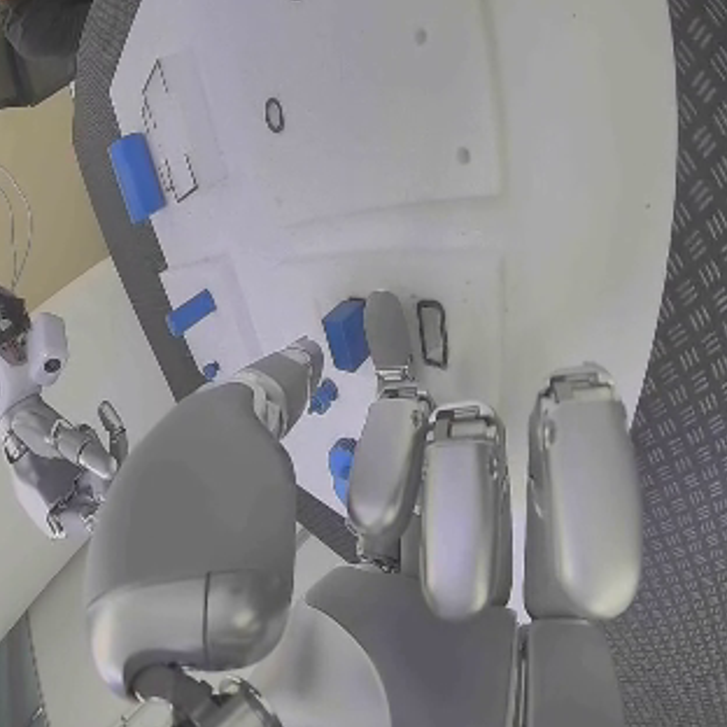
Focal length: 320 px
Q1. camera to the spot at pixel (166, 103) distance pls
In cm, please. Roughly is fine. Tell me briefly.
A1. Seen from the camera, the spot at pixel (166, 103) lies at a depth of 14 cm.

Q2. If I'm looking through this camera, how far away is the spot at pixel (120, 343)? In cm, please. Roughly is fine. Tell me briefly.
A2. The depth of the spot at pixel (120, 343) is 110 cm.

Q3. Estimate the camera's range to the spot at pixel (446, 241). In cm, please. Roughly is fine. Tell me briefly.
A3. From the viewpoint of this photo, the spot at pixel (446, 241) is 11 cm away.

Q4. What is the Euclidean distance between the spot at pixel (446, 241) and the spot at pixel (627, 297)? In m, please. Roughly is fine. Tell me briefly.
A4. From the spot at pixel (446, 241) to the spot at pixel (627, 297) it is 0.06 m.

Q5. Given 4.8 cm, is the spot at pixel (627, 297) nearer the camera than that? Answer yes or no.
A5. No.

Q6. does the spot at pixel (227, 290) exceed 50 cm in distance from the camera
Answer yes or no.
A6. No.

